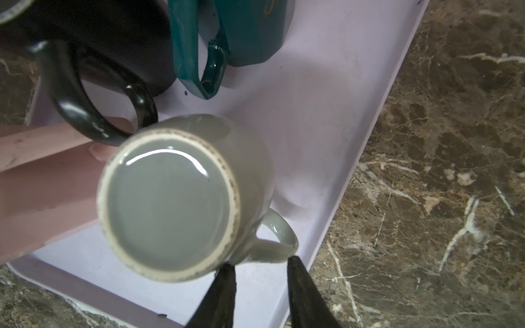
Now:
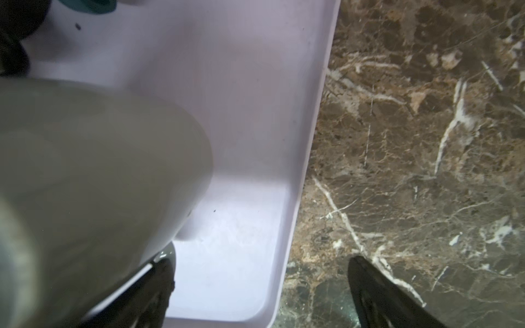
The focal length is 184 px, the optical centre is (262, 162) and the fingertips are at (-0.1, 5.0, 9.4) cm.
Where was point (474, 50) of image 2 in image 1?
[489, 176]
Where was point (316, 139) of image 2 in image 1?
[337, 212]
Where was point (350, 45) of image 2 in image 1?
[379, 147]
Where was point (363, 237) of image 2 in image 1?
[361, 309]
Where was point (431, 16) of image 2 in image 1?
[452, 141]
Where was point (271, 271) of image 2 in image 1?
[274, 312]
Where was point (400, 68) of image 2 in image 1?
[419, 174]
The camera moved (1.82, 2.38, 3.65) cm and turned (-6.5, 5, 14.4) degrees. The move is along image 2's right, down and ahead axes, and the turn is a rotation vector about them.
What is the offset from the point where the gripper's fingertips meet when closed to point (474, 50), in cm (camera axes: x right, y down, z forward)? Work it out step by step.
Same point in image 1: (489, 176)
Lens distortion: small, but non-square pixels can throw off triangulation
Depth by eye ≈ 13.9 cm
Right of the camera ≈ 16.1 cm
Down from the camera ≈ -8.0 cm
From the fingertips = (right, down, depth) − fingertips = (16.1, -8.0, 13.9) − (-0.1, 5.0, 9.4) = (16.2, -13.0, 4.5) cm
Between the fingers? no
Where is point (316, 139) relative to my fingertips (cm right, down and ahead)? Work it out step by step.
Same point in image 1: (337, 212)
Lens distortion: small, but non-square pixels can throw off triangulation
Depth by eye ≈ 14.1 cm
Right of the camera ≈ 4.1 cm
Down from the camera ≈ -1.6 cm
From the fingertips = (right, down, depth) − fingertips = (4.1, -1.6, 14.1) − (-0.1, 5.0, 9.4) = (4.2, -6.6, 4.7) cm
Between the fingers? no
